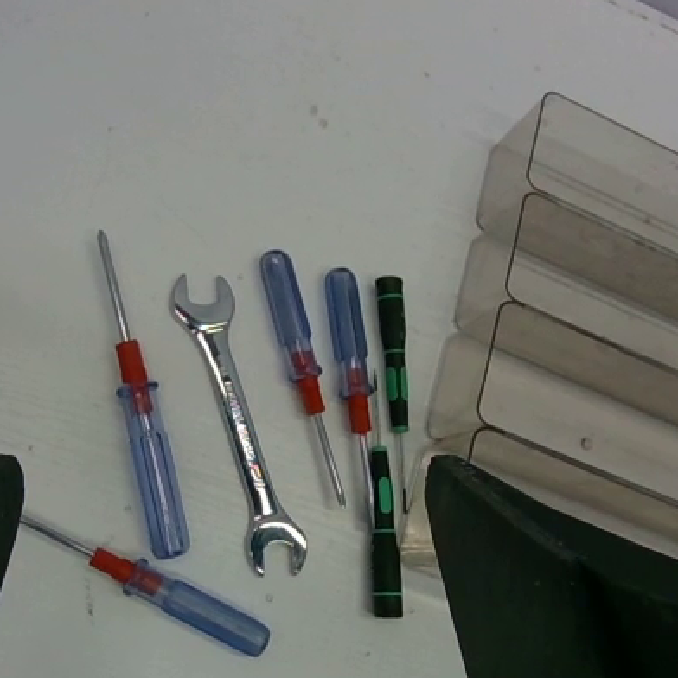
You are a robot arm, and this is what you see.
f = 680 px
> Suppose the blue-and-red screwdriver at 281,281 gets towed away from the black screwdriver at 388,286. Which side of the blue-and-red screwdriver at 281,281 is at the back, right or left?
Right
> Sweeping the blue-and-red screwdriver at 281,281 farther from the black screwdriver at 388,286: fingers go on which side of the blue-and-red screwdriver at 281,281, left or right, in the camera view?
Right
